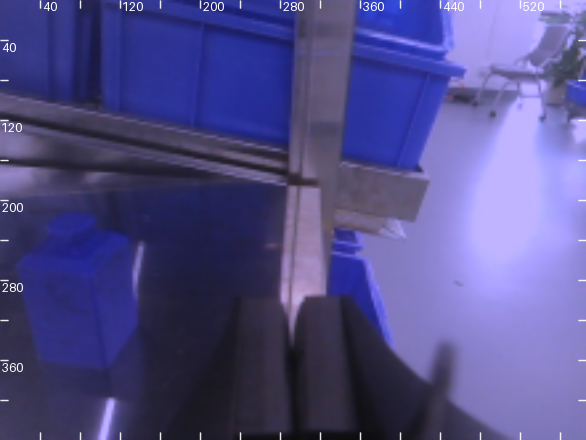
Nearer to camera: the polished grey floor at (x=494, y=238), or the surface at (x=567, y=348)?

the surface at (x=567, y=348)

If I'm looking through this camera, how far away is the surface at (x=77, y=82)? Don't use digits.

twenty-four inches

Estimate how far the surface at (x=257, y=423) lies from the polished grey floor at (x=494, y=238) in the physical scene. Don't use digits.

eighty-four inches

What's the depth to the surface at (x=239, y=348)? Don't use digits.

four inches

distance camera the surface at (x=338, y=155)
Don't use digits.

twenty-one inches

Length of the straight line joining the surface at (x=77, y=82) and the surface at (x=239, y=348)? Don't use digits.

twenty-five inches

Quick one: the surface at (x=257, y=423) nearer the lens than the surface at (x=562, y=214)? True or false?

true

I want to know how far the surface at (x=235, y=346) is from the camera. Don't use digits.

four inches

